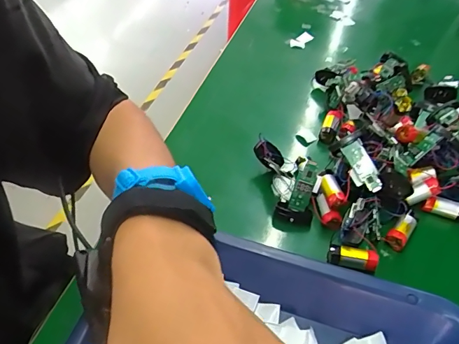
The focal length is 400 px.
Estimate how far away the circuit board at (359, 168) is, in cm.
32.8
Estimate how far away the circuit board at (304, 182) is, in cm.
33.0
